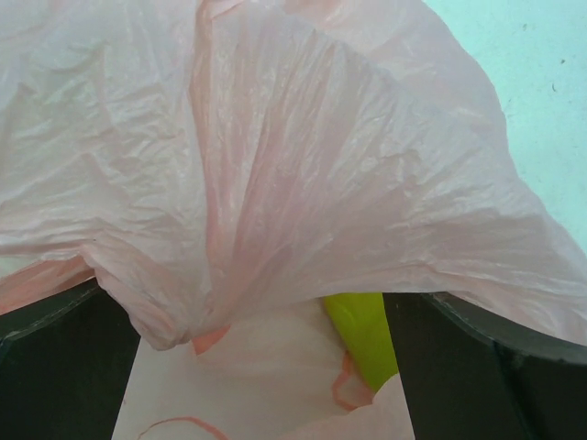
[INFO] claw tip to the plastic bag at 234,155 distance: 0.056 m
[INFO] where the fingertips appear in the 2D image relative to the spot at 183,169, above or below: below
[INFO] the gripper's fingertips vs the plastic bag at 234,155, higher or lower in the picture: lower
